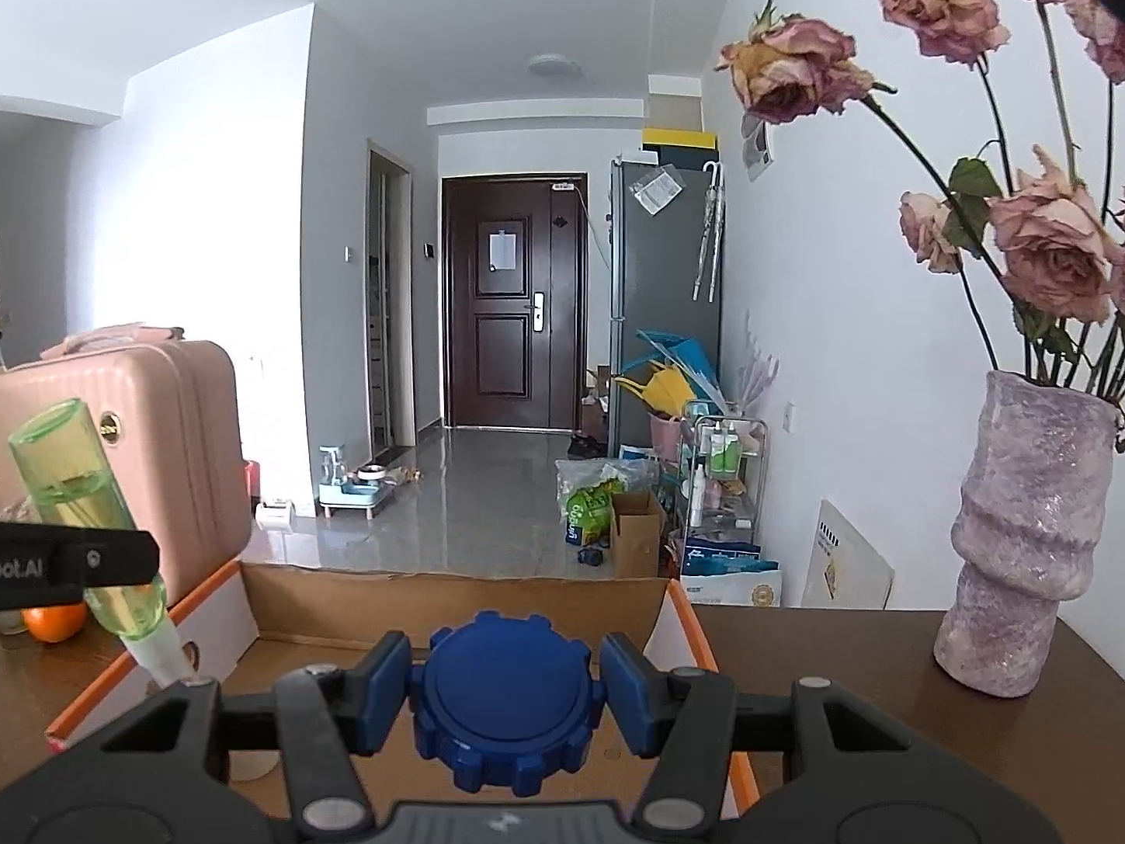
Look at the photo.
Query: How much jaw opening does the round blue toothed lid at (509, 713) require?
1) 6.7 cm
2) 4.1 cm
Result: 2
